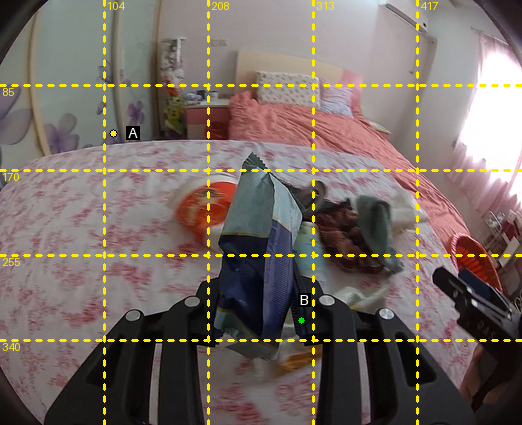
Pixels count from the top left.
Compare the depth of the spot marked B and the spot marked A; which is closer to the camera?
The spot marked B
